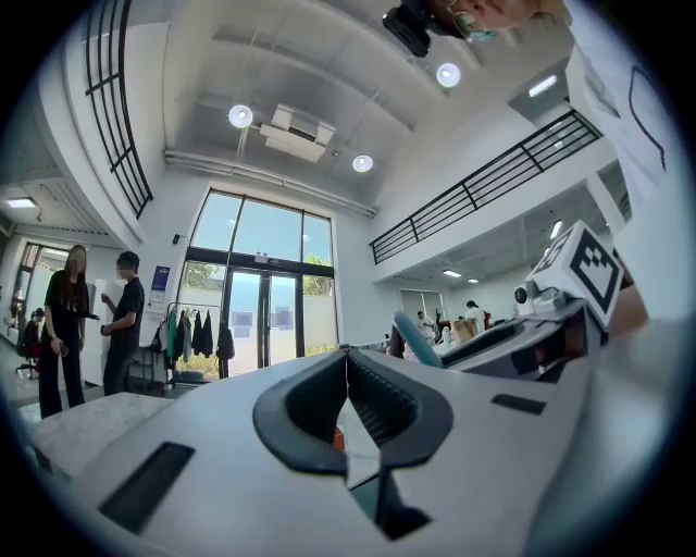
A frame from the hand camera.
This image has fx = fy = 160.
please estimate depth for the spot at pixel (481,159)
Report lengths in feet. Digits only.
7.9
Tell me the distance from the viewpoint to the spot at pixel (397,302). Report lengths in feet. Digits only.
16.5
The spot at pixel (307,180) and the spot at pixel (240,141): which is further from the camera?
spot at pixel (307,180)
For the spot at pixel (342,274) and the spot at pixel (398,294), whose distance to the camera is larger?
spot at pixel (398,294)
From where this photo was taken, how far away is the spot at pixel (322,286)? Report lengths in feet. Digits only.
13.4
What is the true 3D distance from the spot at pixel (240,141) to the spot at pixel (307,180)? Report lengths in feet. Digits only.
6.7
